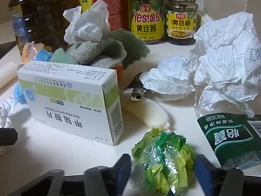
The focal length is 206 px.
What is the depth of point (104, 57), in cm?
20.3
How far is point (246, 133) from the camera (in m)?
0.168
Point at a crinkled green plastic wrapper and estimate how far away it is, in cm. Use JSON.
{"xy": [163, 161], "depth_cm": 13.4}
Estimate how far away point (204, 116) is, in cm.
18.7
